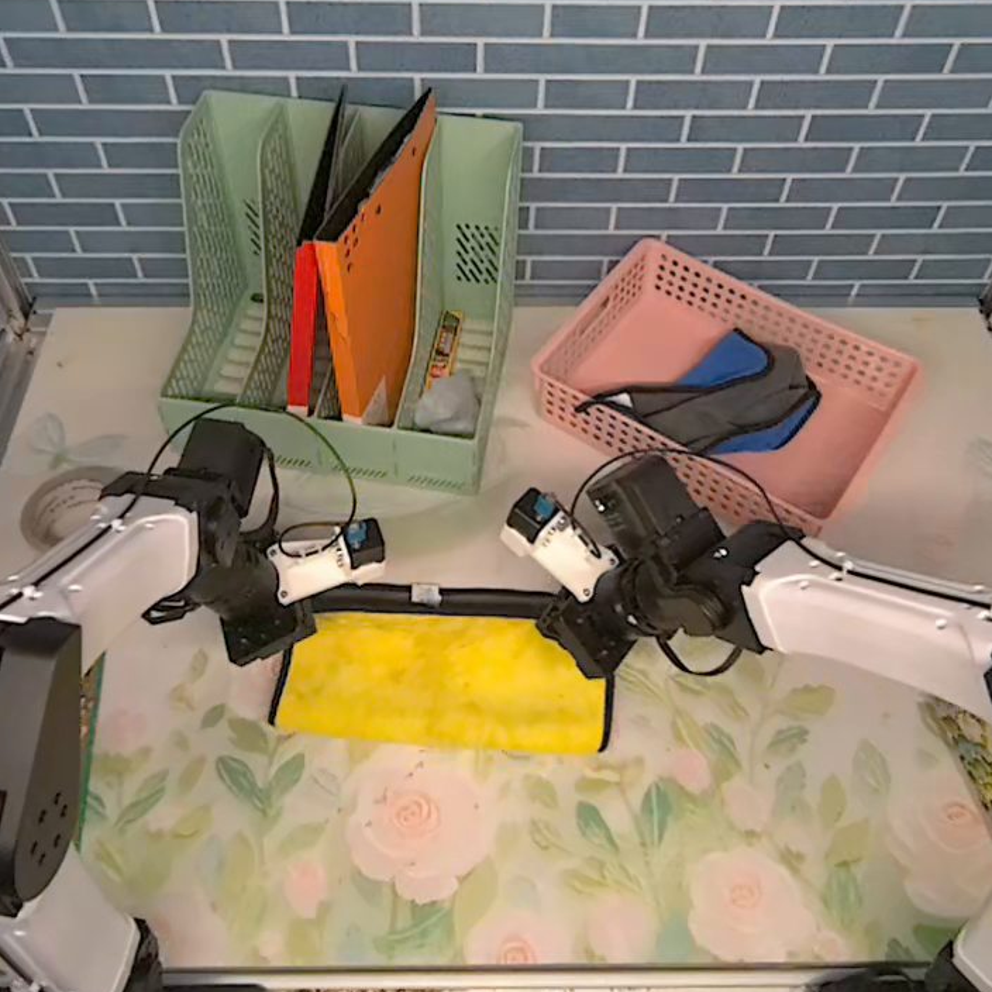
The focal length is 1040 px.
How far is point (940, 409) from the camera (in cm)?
113.9
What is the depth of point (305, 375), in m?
0.978
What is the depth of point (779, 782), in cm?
87.9
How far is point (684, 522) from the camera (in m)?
0.733
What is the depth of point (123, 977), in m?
0.641
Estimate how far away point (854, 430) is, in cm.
113.3
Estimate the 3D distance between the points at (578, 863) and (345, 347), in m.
0.471
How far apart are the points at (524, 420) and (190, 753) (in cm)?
47.2
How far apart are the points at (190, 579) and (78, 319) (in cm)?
65.6
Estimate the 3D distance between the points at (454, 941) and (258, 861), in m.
0.168
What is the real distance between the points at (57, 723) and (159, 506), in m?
0.200
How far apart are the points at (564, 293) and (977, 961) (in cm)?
80.8
